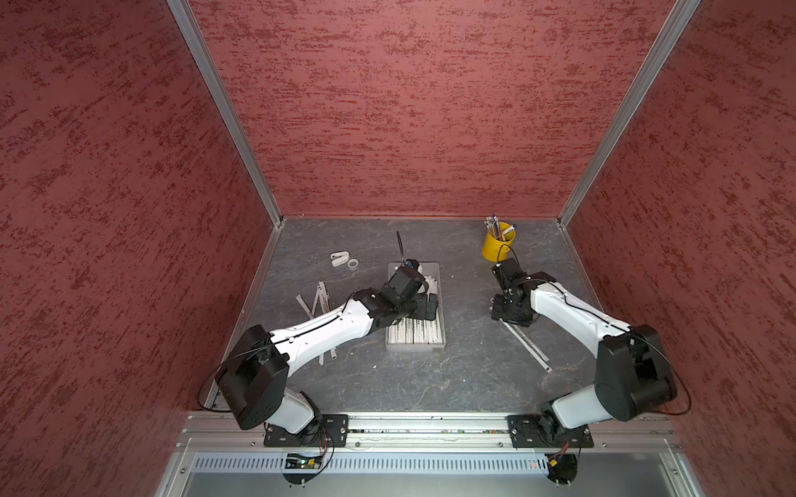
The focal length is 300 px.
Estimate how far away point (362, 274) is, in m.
1.064
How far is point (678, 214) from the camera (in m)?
0.748
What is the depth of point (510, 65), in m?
0.815
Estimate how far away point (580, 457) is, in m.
0.718
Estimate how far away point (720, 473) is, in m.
0.648
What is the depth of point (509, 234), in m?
1.057
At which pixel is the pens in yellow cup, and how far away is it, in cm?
(491, 223), 97.7 cm
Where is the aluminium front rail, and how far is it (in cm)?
(644, 430), 77.5 cm
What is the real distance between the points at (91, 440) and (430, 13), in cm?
111.6
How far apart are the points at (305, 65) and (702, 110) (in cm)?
98.6
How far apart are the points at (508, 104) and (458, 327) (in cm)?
69.5
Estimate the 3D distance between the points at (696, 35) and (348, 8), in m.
0.822
